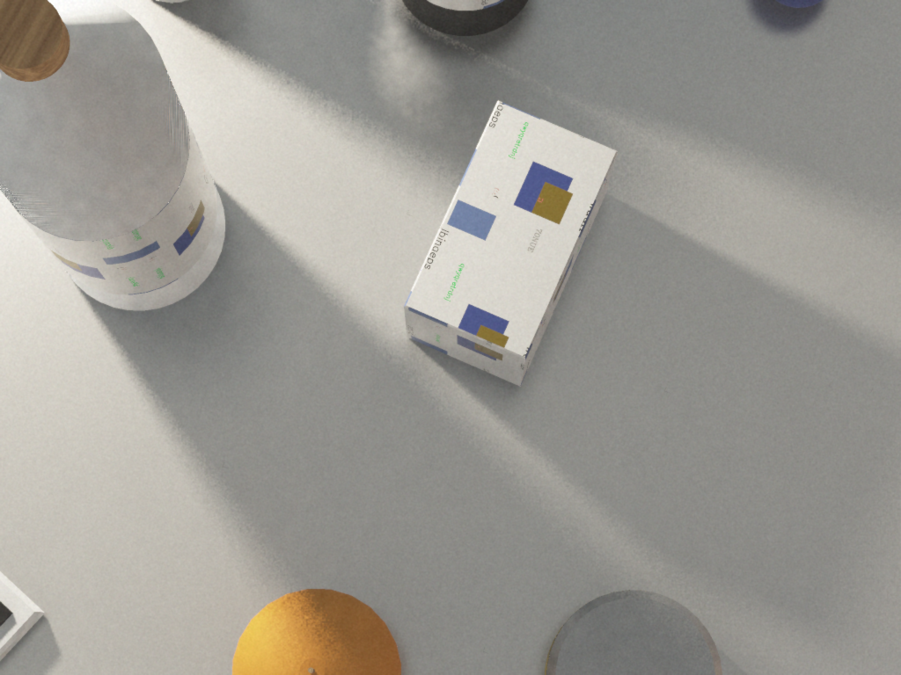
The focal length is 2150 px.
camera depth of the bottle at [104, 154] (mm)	864
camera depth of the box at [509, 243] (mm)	1028
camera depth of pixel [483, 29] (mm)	1123
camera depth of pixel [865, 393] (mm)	1095
